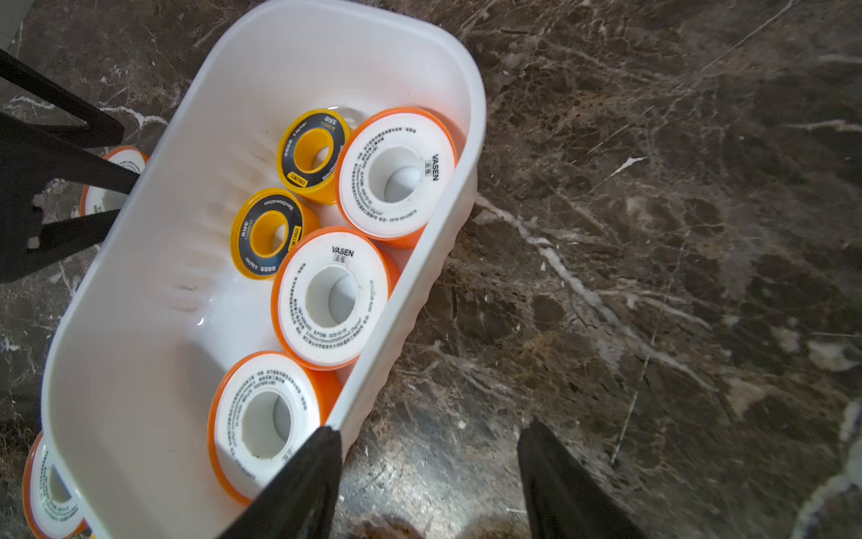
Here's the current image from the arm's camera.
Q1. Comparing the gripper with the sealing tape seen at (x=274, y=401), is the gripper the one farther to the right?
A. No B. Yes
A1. B.

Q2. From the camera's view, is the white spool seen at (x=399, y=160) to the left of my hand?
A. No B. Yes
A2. B.

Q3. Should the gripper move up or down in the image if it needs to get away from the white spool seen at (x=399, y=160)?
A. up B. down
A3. B.

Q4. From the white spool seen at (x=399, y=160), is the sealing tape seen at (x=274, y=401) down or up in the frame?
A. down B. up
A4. A.

